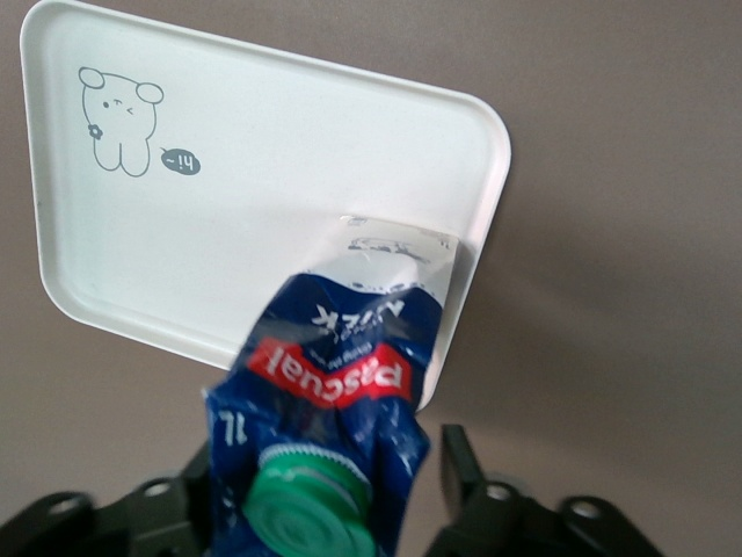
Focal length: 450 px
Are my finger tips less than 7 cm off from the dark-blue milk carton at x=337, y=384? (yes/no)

Yes

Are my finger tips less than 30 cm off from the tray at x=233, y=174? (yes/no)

Yes

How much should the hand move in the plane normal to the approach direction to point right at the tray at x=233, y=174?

Left: 7.9 cm; up: 11.3 cm

